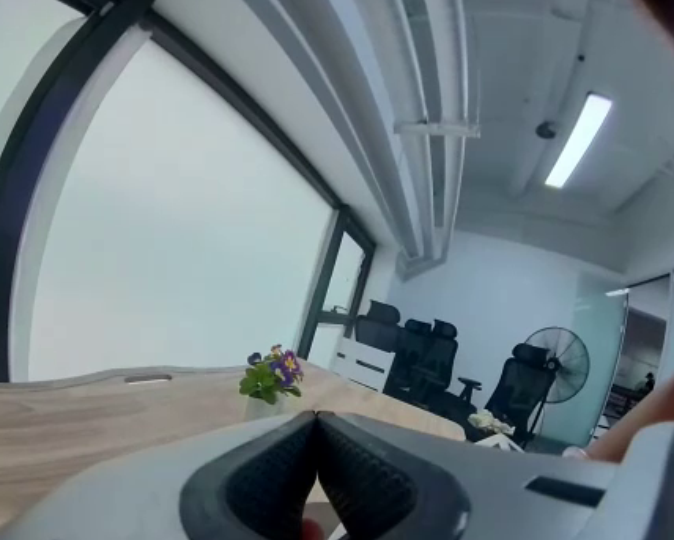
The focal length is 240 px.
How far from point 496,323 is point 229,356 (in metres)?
3.09

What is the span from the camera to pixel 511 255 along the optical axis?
2886 mm

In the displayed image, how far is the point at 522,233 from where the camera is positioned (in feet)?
9.51

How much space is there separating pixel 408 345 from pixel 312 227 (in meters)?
1.76

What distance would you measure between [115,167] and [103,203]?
0.405 feet

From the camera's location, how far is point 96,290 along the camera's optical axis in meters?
0.54

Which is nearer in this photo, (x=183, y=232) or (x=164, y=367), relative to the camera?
(x=164, y=367)

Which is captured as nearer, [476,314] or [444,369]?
[444,369]

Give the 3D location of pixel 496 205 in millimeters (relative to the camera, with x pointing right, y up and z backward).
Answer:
(2275, 954, -3112)

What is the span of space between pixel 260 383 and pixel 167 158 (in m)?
0.83

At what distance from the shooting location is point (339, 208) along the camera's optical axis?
1791mm

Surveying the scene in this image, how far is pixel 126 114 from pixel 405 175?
5.277 ft

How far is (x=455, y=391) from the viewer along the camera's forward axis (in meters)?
2.69

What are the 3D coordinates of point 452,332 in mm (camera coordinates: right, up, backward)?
(1202, -622, -2298)

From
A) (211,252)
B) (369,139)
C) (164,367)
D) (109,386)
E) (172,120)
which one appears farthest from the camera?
(369,139)

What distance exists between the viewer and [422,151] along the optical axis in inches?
50.72

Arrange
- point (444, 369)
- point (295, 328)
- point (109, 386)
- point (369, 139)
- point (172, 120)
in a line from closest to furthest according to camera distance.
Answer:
1. point (109, 386)
2. point (172, 120)
3. point (369, 139)
4. point (295, 328)
5. point (444, 369)

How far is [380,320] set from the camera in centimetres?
189.3

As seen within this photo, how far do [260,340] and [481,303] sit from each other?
9.185 feet

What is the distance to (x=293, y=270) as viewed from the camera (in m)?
1.51

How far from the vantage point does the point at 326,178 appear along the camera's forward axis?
1.50m

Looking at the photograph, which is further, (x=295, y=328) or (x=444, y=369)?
(x=444, y=369)

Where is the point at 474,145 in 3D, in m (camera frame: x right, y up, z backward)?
(1.669, 1.518, -2.594)
